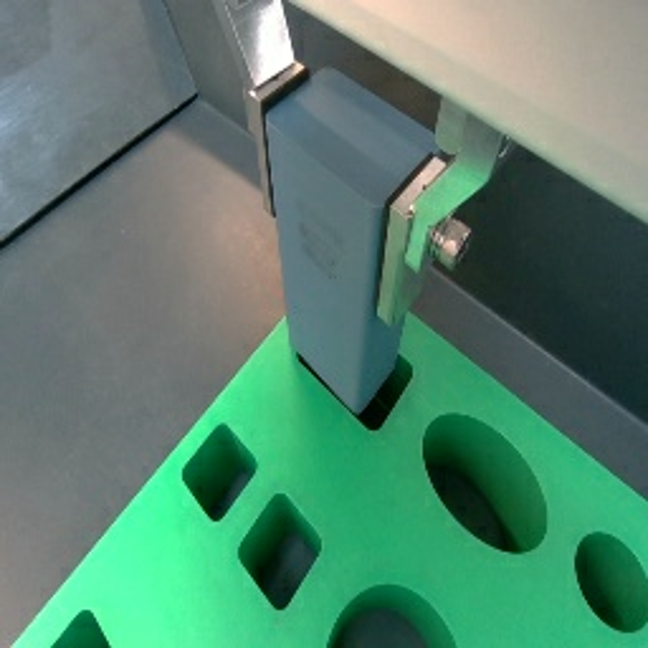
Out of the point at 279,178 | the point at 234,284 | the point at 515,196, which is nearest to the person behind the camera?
the point at 279,178

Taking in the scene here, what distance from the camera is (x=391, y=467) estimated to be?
176 mm

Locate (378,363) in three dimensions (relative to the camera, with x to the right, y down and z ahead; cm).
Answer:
(2.7, 1.3, 17.4)

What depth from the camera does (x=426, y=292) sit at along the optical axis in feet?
0.918

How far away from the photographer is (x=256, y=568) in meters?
0.194

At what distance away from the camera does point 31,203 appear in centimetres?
33.2

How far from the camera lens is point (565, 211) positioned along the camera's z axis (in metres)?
0.214

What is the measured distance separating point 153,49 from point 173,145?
0.259 feet

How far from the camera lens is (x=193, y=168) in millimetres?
355

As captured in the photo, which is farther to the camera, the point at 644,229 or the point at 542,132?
the point at 644,229

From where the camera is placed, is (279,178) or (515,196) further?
(515,196)

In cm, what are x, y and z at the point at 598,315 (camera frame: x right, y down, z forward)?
(16.2, -0.4, 22.5)

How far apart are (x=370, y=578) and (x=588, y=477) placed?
0.330ft

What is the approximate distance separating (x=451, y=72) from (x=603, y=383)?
0.230 m

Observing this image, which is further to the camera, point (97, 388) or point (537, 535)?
point (97, 388)

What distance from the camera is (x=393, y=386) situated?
0.222 metres

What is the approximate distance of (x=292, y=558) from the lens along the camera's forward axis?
0.675 feet

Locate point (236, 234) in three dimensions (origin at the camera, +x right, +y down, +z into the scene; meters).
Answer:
(-0.064, -0.054, 0.315)

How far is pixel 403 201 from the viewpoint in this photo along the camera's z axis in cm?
11.1

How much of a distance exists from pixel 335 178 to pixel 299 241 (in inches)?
1.40

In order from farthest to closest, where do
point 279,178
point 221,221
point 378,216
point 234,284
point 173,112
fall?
1. point 173,112
2. point 221,221
3. point 234,284
4. point 279,178
5. point 378,216

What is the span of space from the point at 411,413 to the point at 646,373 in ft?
0.474
